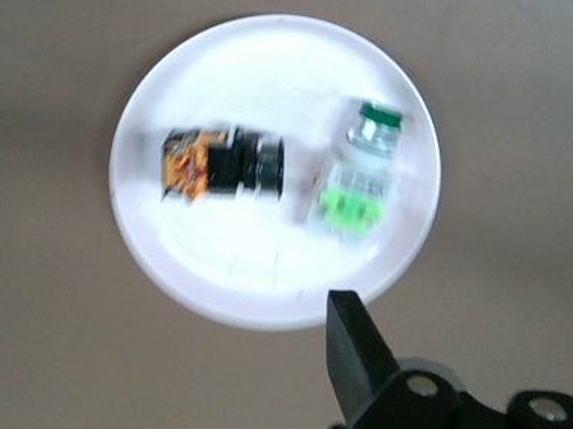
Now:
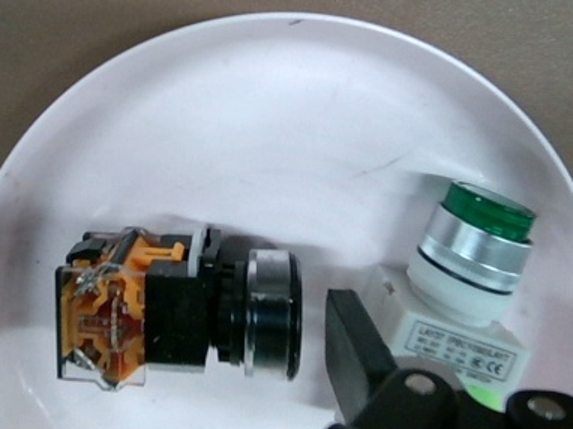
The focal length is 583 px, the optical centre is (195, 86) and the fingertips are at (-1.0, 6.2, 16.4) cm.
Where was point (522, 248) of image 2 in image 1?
[395, 132]
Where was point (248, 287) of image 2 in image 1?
[257, 153]
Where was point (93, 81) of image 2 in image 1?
[177, 52]
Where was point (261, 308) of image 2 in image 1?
[264, 163]
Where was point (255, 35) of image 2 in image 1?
[262, 26]
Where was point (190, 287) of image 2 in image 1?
[229, 153]
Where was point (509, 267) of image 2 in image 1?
[390, 142]
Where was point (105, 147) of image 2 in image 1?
[182, 85]
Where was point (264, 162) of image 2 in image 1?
[266, 91]
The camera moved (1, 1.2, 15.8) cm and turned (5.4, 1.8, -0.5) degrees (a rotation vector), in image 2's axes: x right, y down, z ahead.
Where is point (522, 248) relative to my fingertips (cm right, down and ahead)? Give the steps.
Match in image 1: (395, 132)
Lens distortion: small
Without the rotation = (395, 132) rotated by (-5.4, -1.8, 0.5) degrees = (376, 189)
Parallax in x = 376 - 522 = -146 px
Pixels from centre = 376 - 195 = 181 px
Depth = (focal length * move right - pixels from centre * move ahead) / parallax = (583 * 1 - 181 * 15.8) / (-146) = (583 - 2859.8) / (-146) = -2276.8 / (-146) = 15.6 cm
Right of the camera: about 8.9 cm
Down from the camera: about 4.4 cm
From the fingertips = (right, down, depth) - fingertips = (8.9, 4.4, 15.6) - (-1.0, 6.2, 16.4) = (9.9, -1.8, -0.8) cm
Would the fingertips close on that exact spot? no
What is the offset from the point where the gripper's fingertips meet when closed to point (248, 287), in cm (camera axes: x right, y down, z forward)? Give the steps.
Match in image 1: (257, 153)
Lens distortion: small
Without the rotation = (257, 153) rotated by (-5.4, -1.8, 0.5) degrees = (239, 210)
Parallax in y = 210 - 287 = -77 px
Pixels from centre = 210 - 86 = 124 px
Depth = (focal length * move down - pixels from centre * move ahead) / parallax = (583 * 1.2 - 124 * 15.8) / (-77) = (699.6 - 1959.2) / (-77) = -1259.6 / (-77) = 16.4 cm
Right of the camera = (x - centre x) * depth / focal length = (248 - 195) * 16.4 / 583 = 1.5 cm
Down from the camera = (y - centre y) * depth / focal length = (287 - 86) * 16.4 / 583 = 5.7 cm
From the fingertips = (right, down, depth) - fingertips = (1.5, 5.7, 16.4) - (-1.0, 6.2, 16.4) = (2.5, -0.5, 0.0) cm
Would the fingertips close on that exact spot? maybe
